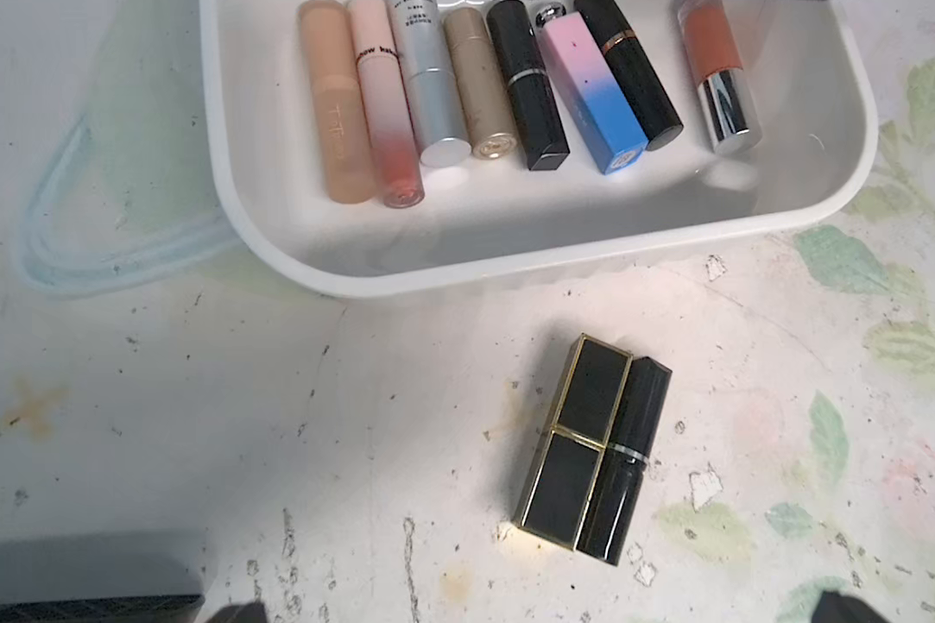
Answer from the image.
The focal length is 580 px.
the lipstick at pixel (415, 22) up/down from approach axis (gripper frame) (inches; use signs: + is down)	-2.6
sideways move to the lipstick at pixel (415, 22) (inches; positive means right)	-2.2
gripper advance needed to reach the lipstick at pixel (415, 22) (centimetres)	21.7
